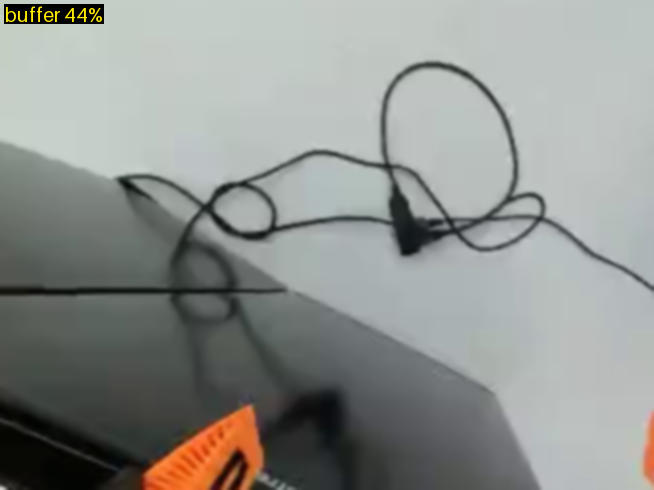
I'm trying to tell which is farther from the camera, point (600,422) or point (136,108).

Point (136,108).

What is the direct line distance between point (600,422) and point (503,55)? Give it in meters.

0.79 metres.

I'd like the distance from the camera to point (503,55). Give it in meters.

1.00 metres.

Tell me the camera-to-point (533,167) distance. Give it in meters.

0.97 metres.

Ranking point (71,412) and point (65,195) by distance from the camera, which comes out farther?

Point (65,195).

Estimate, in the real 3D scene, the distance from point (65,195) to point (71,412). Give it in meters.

0.57 metres.

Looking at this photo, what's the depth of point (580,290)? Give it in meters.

0.92 metres.

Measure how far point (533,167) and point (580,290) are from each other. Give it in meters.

0.28 metres.

